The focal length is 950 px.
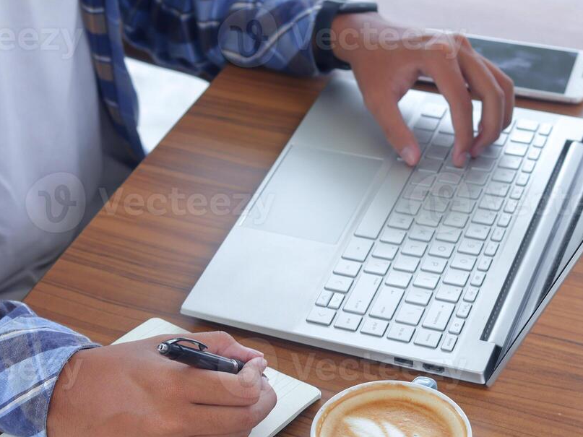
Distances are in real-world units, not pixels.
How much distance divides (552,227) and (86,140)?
625 mm

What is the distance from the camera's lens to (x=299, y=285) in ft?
2.65

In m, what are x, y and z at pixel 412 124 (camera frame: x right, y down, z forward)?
(0.13, -0.10, 1.01)

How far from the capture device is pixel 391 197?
91 cm

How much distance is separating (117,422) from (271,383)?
0.12 metres

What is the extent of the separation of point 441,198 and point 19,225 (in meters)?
0.50

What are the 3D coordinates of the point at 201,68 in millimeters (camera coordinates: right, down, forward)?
(-114, -190, 1214)

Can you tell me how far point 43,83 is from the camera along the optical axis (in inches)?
43.8

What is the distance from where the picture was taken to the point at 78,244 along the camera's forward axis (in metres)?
0.87

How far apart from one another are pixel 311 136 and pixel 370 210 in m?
0.14

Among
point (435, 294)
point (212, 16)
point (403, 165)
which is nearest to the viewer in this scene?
point (435, 294)

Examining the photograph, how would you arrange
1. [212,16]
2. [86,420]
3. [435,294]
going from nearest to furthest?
1. [86,420]
2. [435,294]
3. [212,16]

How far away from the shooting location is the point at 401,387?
2.10 ft

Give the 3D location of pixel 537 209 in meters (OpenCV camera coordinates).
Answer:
(0.23, -0.01, 0.88)

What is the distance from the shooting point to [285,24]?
1071 mm

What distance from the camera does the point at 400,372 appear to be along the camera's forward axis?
2.40 feet

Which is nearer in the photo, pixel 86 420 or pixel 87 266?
pixel 86 420

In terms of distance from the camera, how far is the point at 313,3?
1.09 m

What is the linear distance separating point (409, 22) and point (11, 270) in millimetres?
556

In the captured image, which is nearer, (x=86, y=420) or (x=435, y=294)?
(x=86, y=420)

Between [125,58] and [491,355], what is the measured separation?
26.6 inches

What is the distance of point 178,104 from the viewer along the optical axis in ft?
8.20

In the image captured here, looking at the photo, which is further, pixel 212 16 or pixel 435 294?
pixel 212 16
